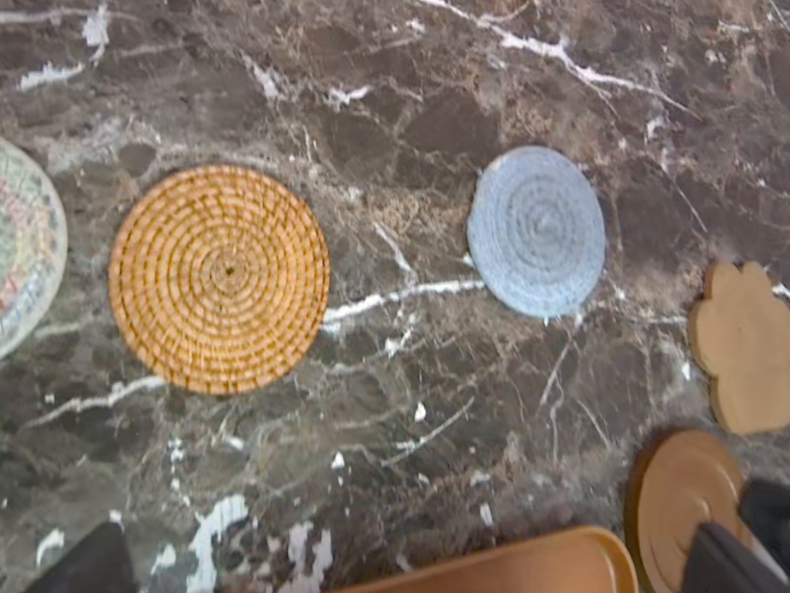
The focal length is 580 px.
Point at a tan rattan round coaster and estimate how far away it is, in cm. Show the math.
Location: (221, 247)
Opposite edges: (110, 279), (328, 279)
Size in pixels = 328 - 110 = 218 px
True size ≈ 10.4 cm
Distance = focal length · true size / size in pixels = 580 · 10.4 / 218 = 27.7 cm
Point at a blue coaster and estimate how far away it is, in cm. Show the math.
Location: (535, 212)
Opposite edges: (536, 146), (536, 316)
Size in pixels = 316 - 146 = 170 px
True size ≈ 10.5 cm
Distance = focal length · true size / size in pixels = 580 · 10.5 / 170 = 35.8 cm
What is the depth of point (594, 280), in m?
0.388
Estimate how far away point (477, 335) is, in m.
0.348
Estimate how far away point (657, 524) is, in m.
0.370
